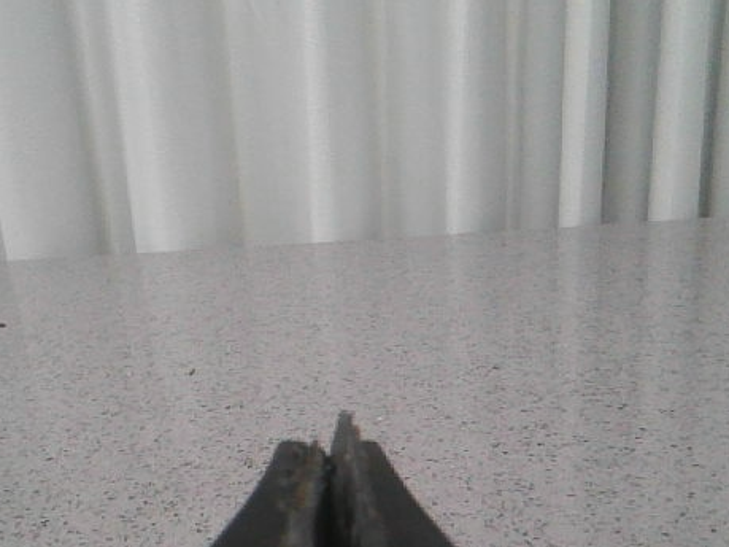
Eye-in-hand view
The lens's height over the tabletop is seventeen centimetres.
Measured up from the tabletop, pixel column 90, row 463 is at zero centimetres.
